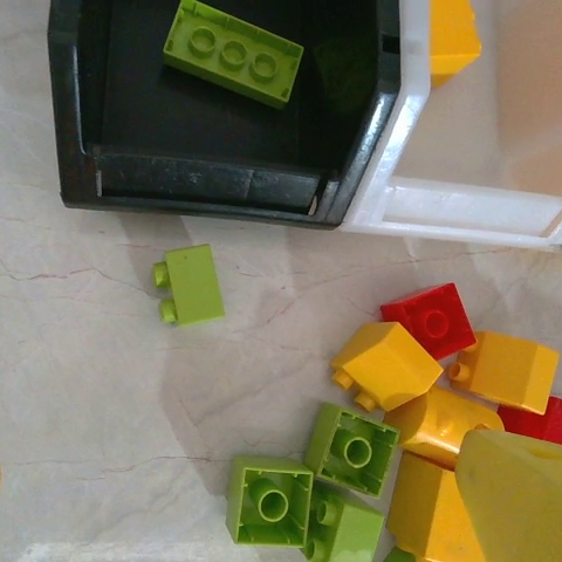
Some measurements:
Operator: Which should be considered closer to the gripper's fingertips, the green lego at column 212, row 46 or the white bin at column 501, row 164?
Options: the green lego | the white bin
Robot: the green lego
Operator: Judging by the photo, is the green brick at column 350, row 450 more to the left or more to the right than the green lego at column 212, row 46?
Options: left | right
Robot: right
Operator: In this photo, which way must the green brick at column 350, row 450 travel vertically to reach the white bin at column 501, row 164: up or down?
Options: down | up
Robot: up
